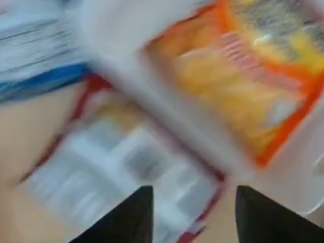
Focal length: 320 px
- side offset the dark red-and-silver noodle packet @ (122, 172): left 4.1 cm
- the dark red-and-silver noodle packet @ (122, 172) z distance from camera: 24.2 cm
